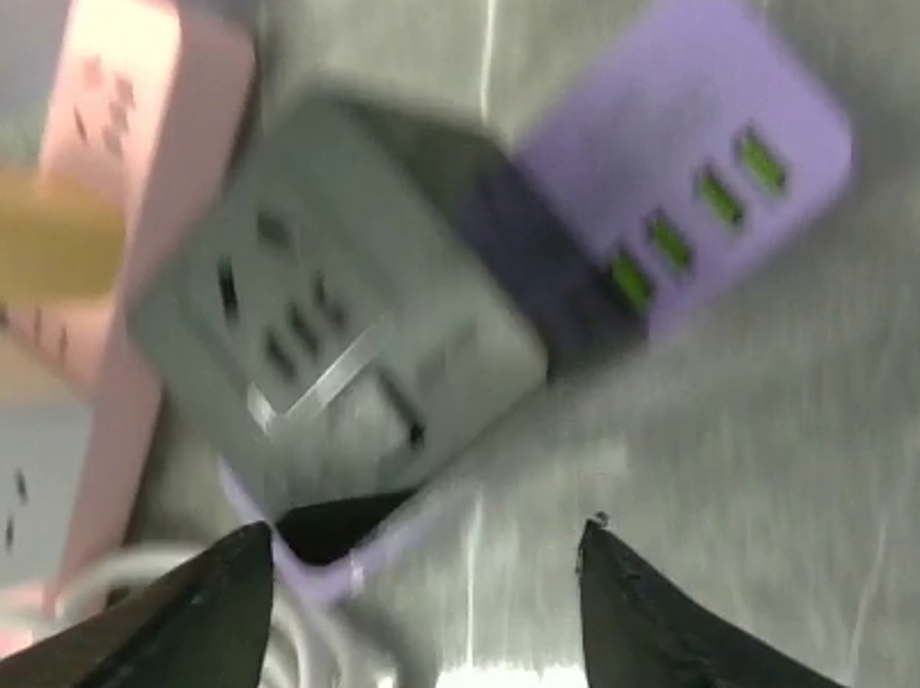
Question: Which way does the pink strip near x=129, y=72 slide in the picture if it's pulled toward the purple socket near x=689, y=141, right or left?
1) right
2) left
Answer: 1

Question: Dragging the pink strip near x=129, y=72 to the left in the image: away from the centre or toward the centre?
1) away from the centre
2) toward the centre
Answer: 1

Question: Making a collage where they overlap and the real depth order is kept, which of the grey plug block near x=331, y=292 or the pink strip near x=129, y=72 goes behind?
1) the grey plug block
2) the pink strip
Answer: 2

Question: From the camera's view, would pushing the grey plug block near x=331, y=292 on its right side make it slide toward the purple socket near x=689, y=141?
1) yes
2) no
Answer: 2

